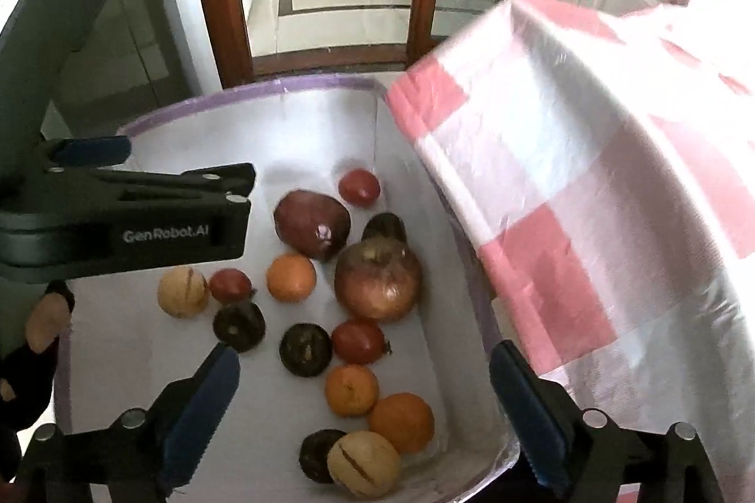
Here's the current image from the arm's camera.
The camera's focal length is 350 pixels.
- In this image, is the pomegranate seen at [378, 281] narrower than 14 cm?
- Yes.
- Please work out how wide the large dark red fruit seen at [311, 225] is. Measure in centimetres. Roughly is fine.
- In reality, the large dark red fruit seen at [311, 225] is 7 cm wide.
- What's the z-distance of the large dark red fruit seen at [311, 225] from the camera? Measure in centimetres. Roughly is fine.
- Along the camera's viewing axis, the large dark red fruit seen at [311, 225] is 28 cm out.
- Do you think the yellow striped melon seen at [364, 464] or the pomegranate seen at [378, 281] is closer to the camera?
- When the yellow striped melon seen at [364, 464] and the pomegranate seen at [378, 281] are compared by distance to the camera, the closer is the yellow striped melon.
